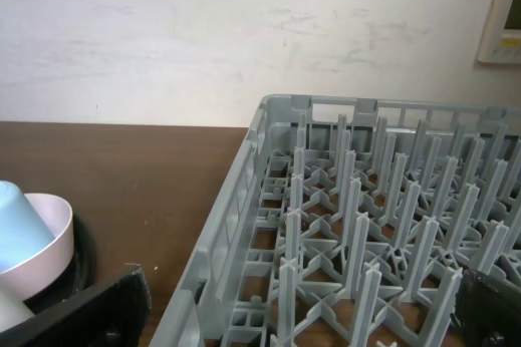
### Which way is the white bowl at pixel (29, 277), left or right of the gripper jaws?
I'd say left.

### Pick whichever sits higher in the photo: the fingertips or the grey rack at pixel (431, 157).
In the photo, the grey rack at pixel (431, 157) appears higher than the fingertips.

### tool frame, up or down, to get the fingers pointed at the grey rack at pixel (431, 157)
Move down.

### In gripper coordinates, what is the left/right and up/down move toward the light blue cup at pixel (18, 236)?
It's 23.1 cm left and 9.0 cm down.

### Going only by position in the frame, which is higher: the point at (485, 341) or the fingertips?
In the frame, the fingertips appear higher than the point at (485, 341).

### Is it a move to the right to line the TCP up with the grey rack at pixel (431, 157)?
Yes.

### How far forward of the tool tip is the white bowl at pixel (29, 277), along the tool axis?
Around 12.7 cm to go.

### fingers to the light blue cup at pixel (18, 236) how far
roughly 28.4 cm

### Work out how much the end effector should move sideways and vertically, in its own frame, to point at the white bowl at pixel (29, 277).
Shift 22.2 cm left and 12.1 cm down.

